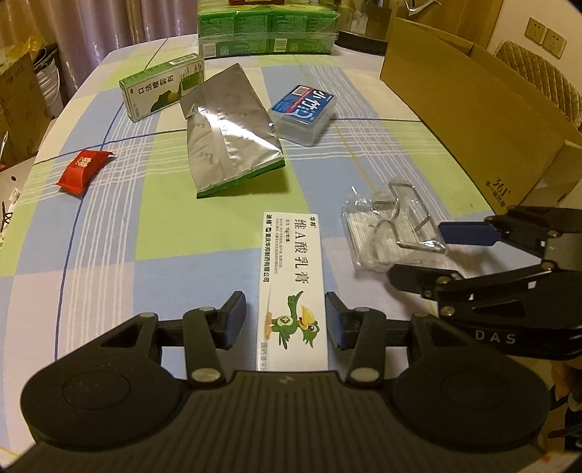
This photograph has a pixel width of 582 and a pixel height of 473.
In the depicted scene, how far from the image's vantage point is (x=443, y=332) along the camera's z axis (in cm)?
7.4

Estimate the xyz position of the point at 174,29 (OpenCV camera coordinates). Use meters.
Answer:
(-0.562, -1.020, 0.995)

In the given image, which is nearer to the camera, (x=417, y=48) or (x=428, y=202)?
(x=428, y=202)

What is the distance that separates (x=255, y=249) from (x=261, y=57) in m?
0.384

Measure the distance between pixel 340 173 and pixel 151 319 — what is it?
0.698 feet

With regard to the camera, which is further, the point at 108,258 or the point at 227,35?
the point at 227,35

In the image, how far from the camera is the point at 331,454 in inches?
1.47

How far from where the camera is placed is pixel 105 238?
0.189 metres

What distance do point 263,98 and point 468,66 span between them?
0.858ft

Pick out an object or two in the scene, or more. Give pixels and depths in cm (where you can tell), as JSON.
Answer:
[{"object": "red sachet", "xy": [85, 169], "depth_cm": 21.0}, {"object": "cardboard container", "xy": [473, 120], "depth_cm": 24.1}, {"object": "silver foil bag", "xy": [228, 134], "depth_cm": 21.2}, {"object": "worktop", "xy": [108, 237], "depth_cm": 18.9}, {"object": "blue-topped clear case", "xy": [303, 112]}, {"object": "white medicine box", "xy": [293, 291], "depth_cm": 14.8}]

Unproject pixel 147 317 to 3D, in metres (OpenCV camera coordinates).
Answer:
(-0.048, 0.030, 0.082)

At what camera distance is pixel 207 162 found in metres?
0.215

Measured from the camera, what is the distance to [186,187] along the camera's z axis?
225 millimetres

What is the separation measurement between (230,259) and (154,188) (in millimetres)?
105

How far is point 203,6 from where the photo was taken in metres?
0.362

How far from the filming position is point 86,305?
0.155 meters

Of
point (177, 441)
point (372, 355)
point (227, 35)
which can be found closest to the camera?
point (177, 441)

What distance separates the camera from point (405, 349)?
15.4cm
